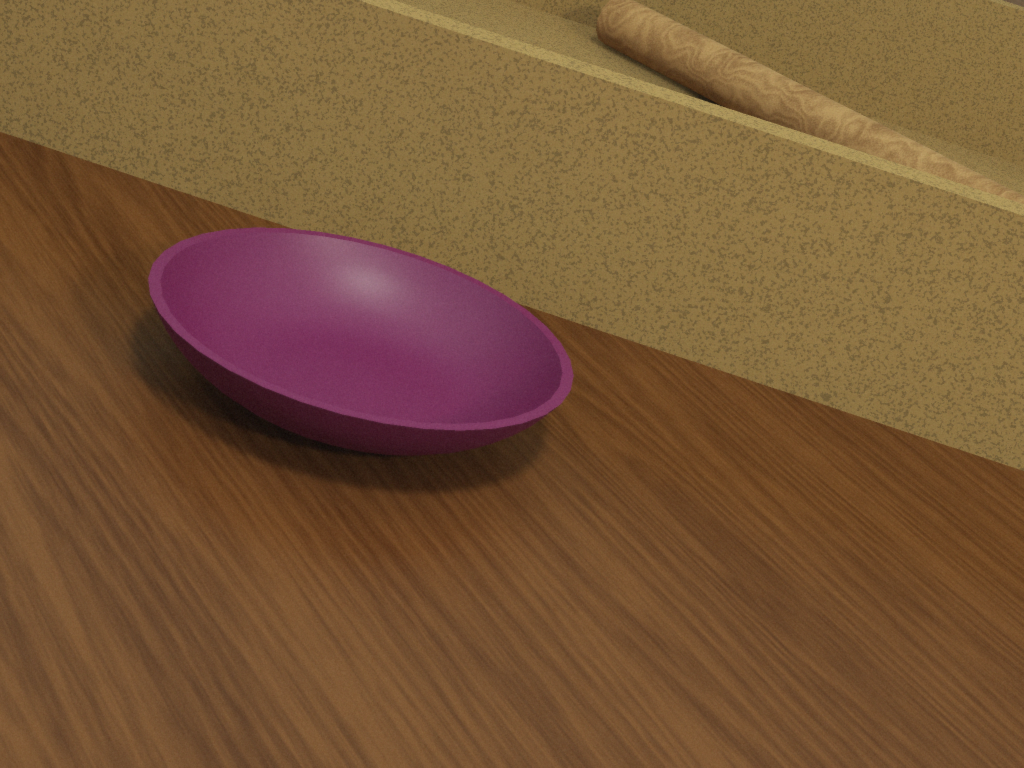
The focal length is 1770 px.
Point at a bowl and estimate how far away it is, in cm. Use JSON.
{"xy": [357, 340], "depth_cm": 48.1}
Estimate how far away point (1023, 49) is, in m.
0.868
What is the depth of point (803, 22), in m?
0.881
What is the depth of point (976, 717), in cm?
40.1
